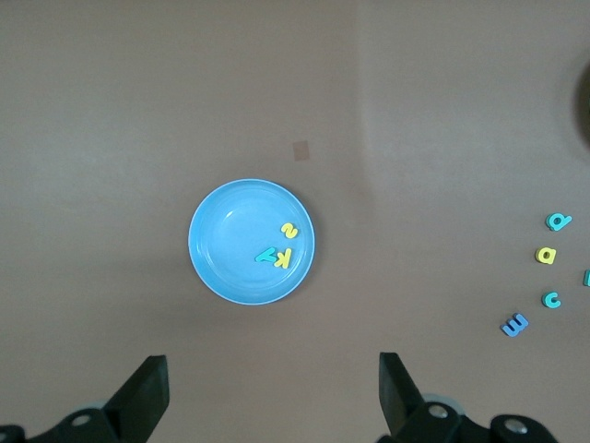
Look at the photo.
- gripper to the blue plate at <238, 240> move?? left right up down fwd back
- 87 mm to the left; 2 mm up; 416 mm forward
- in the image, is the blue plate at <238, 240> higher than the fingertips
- yes
